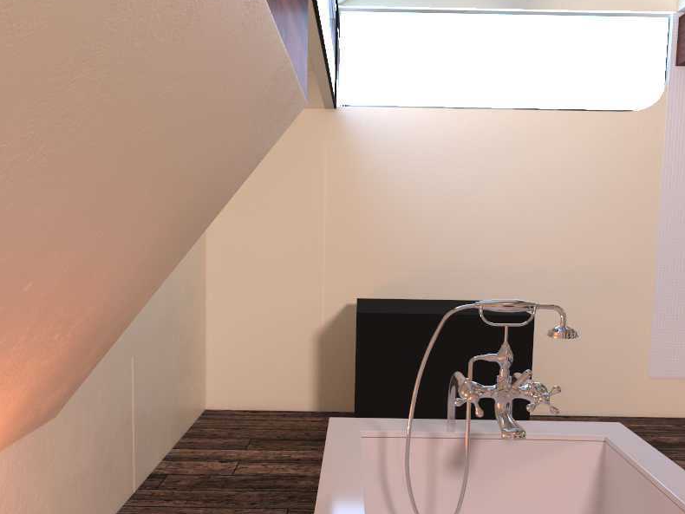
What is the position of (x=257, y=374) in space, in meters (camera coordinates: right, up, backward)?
(-0.54, -0.75, -4.89)

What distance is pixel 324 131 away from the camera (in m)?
4.82

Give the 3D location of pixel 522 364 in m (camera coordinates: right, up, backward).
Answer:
(0.88, -0.53, -3.73)

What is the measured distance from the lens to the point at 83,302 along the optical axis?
1.71m

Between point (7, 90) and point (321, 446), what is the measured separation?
3502mm

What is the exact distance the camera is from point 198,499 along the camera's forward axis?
3.27 meters

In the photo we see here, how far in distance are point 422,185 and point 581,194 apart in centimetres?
99

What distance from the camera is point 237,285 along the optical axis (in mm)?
4858

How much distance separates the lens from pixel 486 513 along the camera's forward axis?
1917 millimetres

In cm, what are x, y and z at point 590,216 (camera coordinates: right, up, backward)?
(155, 25, -479)

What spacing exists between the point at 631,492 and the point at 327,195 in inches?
131

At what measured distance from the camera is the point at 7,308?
1.29m

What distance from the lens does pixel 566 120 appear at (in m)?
4.78

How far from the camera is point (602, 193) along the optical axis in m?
4.78

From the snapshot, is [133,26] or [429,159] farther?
[429,159]

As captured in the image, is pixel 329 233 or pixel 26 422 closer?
pixel 26 422

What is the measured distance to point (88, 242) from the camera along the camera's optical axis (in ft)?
4.66

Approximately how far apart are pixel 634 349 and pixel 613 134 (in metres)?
1.36

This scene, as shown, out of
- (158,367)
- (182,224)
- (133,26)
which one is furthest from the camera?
(158,367)

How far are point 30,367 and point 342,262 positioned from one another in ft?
10.5

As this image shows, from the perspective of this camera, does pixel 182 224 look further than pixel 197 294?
No

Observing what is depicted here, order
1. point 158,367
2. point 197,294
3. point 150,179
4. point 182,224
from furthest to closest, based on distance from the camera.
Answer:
point 197,294 → point 158,367 → point 182,224 → point 150,179

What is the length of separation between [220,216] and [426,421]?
3.04 meters
